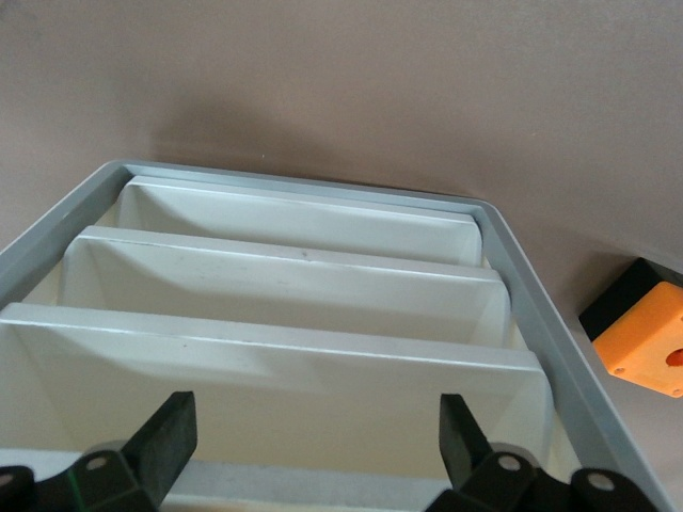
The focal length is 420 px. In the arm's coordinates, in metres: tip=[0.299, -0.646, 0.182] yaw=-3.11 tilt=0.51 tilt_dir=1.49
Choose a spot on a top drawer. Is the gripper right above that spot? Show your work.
Top drawer: at (321, 486)
Going straight down, the gripper lands at: (318, 416)
Error right in the image ~ 0.004 m
Error up in the image ~ -0.002 m
Image right, in the arm's axes = (cos(yaw), sin(yaw)) = (cos(-3.11), sin(-3.11)) = (-1.000, -0.032)
Image up, in the arm's axes = (-sin(yaw), cos(yaw)) = (0.032, -1.000)
Move = error right * image right + error up * image up = 0.004 * (-1.000, -0.032) + (-0.002) * (0.032, -1.000) = (-0.004, 0.002) m
New position = tip + move = (0.299, -0.646) + (-0.004, 0.002) = (0.295, -0.644) m
Length of the move = sqrt((-0.004)**2 + 0.002**2) = 0.004 m
Lined up (within 0.02 m)? 0.004 < 0.02, so yes
